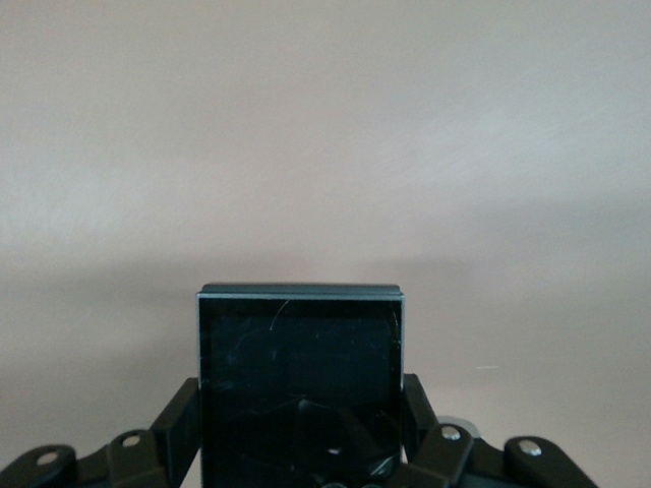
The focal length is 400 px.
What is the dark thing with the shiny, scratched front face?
It's a flat-faced, glossy black rectangular object that looks like a phone or a small screen.
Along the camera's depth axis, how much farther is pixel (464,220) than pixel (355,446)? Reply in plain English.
Estimated 5 in.
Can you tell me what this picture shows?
It shows a glossy black rectangular object between two black gripper fingers, in front of a plain pale surface.
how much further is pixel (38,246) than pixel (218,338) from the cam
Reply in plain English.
Approximately 5 in.
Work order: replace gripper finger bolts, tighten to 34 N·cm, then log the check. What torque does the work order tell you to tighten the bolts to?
34 N·cm
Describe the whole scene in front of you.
A shiny black rectangular object with scratches and reflections on its face sits between the two black fingers of your gripper. Round metal fasteners are visible on the right finger. Everything else in view is a plain, pale greyish-beige surface with soft patches of light and shadow.
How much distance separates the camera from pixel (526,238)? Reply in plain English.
10 in.
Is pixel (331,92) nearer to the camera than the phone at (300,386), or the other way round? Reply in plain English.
Closer: the phone at (300,386)
